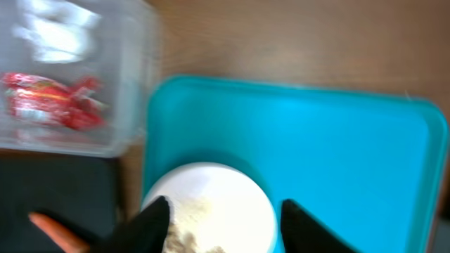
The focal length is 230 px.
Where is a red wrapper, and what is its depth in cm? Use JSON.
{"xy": [49, 104], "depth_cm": 29.9}
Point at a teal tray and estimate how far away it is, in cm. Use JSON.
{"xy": [339, 150], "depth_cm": 32.9}
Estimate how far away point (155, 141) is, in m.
0.323
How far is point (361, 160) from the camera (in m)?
0.330
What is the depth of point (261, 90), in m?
0.314
